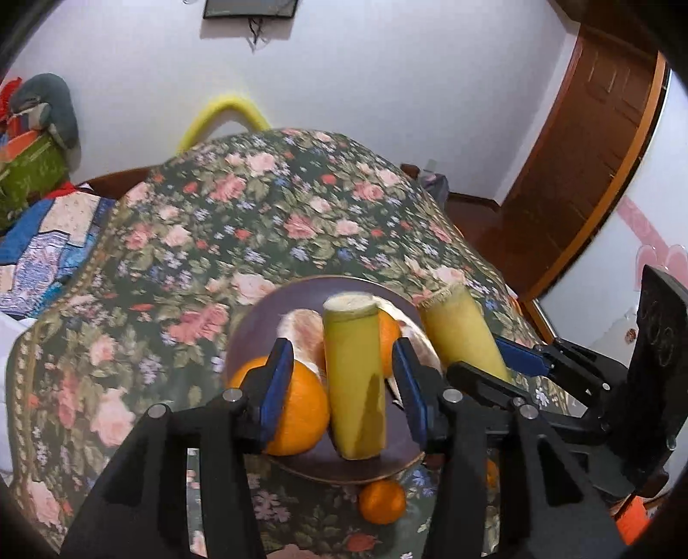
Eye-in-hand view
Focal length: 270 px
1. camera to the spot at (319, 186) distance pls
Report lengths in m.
It's 0.448 m away.
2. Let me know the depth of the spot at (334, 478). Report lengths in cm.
It's 14.6 cm away.
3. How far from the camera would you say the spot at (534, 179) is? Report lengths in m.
1.580 m or so.
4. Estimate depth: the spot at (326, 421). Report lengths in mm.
Maybe 150 mm.
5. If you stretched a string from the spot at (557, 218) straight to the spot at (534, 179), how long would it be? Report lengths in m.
About 0.374 m, straight-line.
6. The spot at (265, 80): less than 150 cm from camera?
yes
